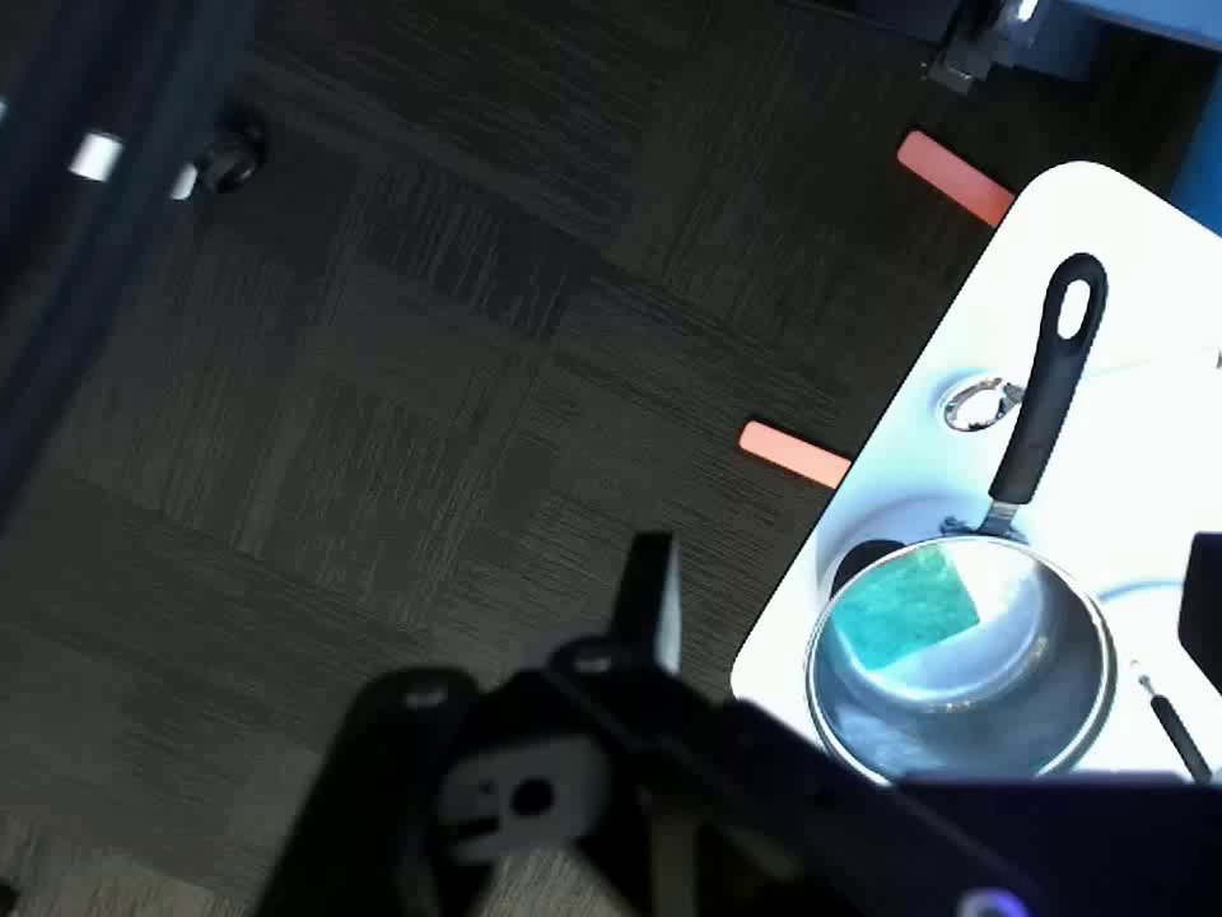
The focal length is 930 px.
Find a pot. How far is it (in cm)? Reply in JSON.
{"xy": [1040, 707], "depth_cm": 58.3}
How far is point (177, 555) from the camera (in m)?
1.301
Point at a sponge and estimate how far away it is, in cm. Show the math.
Pixel: (908, 609)
Endpoints: (841, 638), (961, 578)
Span in pixels = √((961 − 841)² + (638 − 578)²) = 134 px
Physical span ≈ 8.7 cm
Depth = focal length × physical span ÷ span in pixels = 930 × 8.7 ÷ 134 = 60.4 cm
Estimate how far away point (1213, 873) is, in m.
0.083
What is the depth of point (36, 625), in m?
1.344
